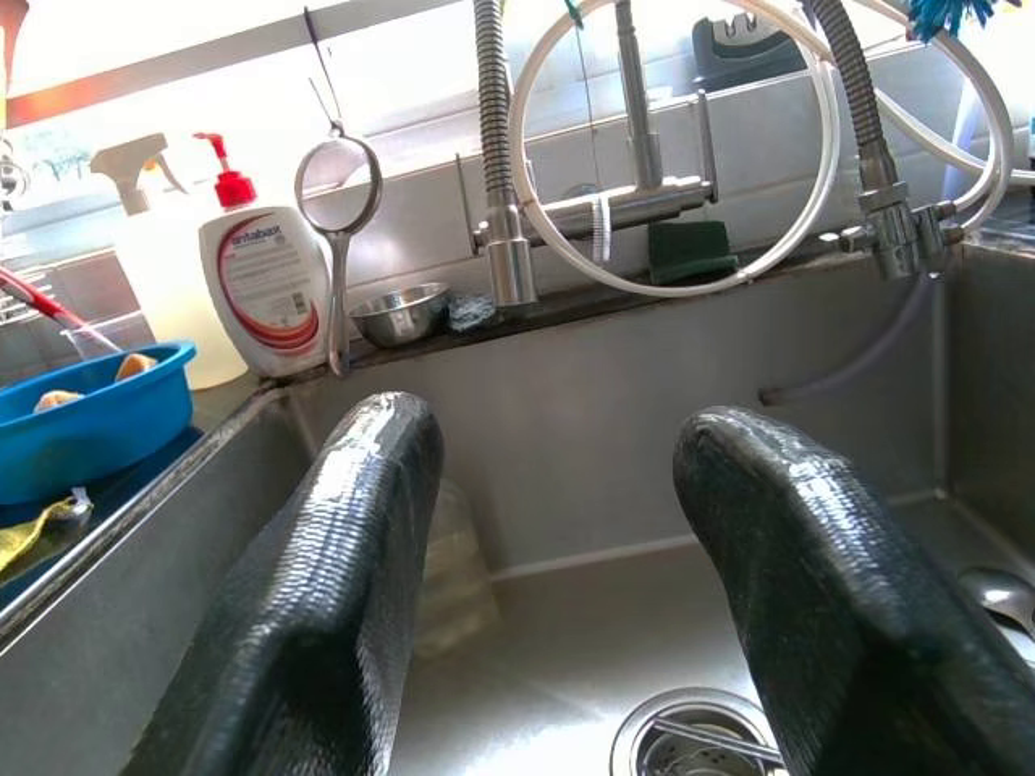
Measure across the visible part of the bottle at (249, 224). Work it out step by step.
Real span ≈ 18.8 cm
Endpoints: (220, 136), (299, 371)
Apparent span = √((299 - 220)² + (371 - 136)²) = 248 px
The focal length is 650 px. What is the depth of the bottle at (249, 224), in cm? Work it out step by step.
Depth = focal length · real span / apparent span = 650 · 18.8 / 248 = 49.3 cm
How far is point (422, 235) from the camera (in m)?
0.548
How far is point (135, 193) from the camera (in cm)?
51.5
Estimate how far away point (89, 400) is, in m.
0.360
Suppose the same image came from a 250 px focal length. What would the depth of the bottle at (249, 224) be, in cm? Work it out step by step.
Depth = focal length · real span / apparent span = 250 · 18.8 / 248 = 19.0 cm
